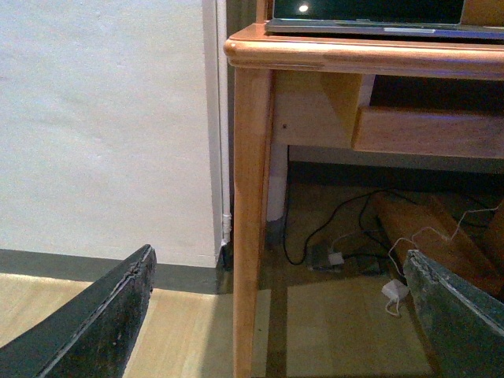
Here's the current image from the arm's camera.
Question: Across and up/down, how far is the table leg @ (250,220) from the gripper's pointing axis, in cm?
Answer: It's 1.1 centimeters to the left and 18.0 centimeters down.

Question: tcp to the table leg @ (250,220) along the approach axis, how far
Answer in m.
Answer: 0.282 meters more.

